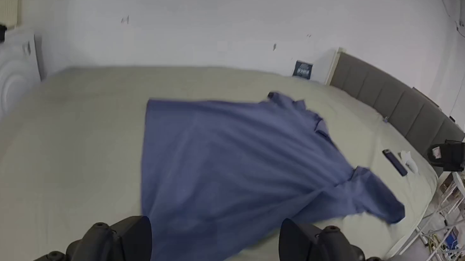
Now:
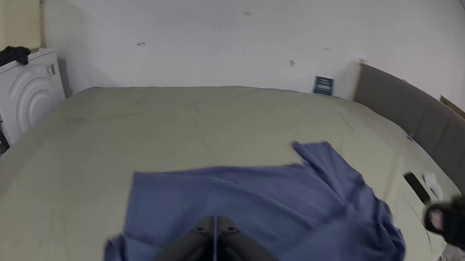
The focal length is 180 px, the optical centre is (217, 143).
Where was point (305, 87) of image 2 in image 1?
[285, 70]
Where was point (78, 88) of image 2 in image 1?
[53, 69]
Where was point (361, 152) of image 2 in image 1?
[343, 130]
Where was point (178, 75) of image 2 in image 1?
[161, 54]
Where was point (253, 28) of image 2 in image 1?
[239, 11]
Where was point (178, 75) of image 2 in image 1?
[161, 53]
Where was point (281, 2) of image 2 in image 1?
out of view
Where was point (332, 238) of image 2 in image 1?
[333, 201]
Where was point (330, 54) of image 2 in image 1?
[311, 40]
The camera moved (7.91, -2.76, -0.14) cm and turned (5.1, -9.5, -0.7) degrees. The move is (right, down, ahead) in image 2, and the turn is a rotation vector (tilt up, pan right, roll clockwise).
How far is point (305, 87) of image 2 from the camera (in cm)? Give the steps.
Same point in image 1: (285, 70)
Lens distortion: too large to triangulate
Estimated depth ~ 117.9 cm
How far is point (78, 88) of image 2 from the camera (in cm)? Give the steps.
Same point in image 1: (53, 69)
Lens distortion: too large to triangulate
Estimated depth ~ 102.5 cm
